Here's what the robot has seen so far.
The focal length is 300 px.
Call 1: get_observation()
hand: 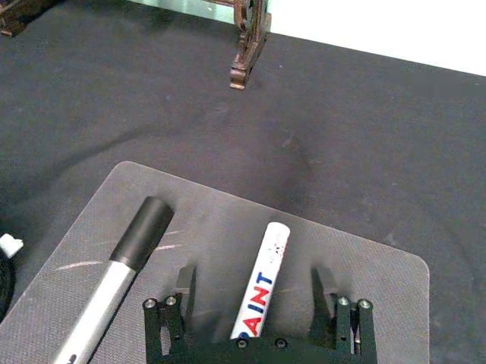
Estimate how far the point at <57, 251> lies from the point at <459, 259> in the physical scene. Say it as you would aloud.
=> Ten inches.
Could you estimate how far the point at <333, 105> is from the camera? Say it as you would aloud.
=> Ten inches.
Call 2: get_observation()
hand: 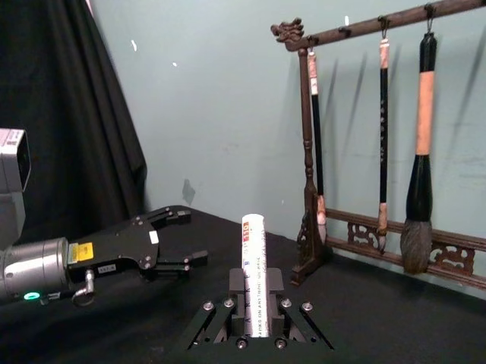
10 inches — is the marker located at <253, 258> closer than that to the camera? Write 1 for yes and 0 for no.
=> 1
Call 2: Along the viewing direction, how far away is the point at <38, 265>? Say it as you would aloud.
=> Twelve inches.
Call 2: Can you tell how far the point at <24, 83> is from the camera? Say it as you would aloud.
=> Thirty-two inches.
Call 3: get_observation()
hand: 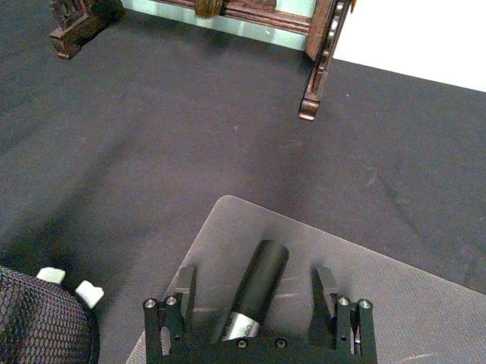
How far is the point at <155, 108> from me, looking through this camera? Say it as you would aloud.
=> Ten inches.
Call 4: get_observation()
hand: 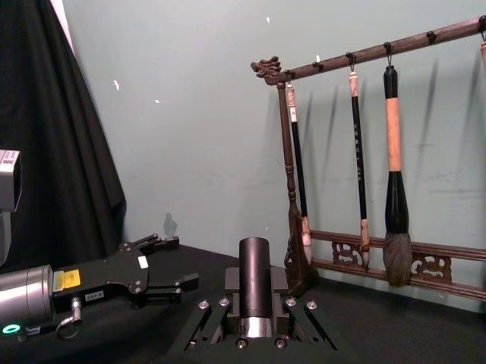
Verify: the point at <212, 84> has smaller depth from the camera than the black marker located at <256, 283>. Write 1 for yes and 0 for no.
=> 0
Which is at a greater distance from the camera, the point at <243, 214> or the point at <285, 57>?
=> The point at <243, 214>.
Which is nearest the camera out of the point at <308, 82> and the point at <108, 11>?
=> The point at <308, 82>.
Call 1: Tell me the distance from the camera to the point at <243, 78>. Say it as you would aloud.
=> Ten inches.
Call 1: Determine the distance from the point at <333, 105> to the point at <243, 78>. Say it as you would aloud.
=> Three inches.
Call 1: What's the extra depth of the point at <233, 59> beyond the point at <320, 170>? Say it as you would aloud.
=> Three inches.
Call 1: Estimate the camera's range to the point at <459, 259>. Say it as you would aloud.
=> Eight inches.
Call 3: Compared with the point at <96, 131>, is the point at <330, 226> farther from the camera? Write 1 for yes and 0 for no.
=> 0
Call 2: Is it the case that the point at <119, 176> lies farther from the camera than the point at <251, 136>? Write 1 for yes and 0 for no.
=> 1
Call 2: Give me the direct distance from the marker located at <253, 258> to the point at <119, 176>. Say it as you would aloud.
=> Thirty-four inches.
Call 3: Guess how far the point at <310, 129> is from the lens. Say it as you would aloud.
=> Ten inches.
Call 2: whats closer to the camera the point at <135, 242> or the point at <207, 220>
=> The point at <135, 242>.
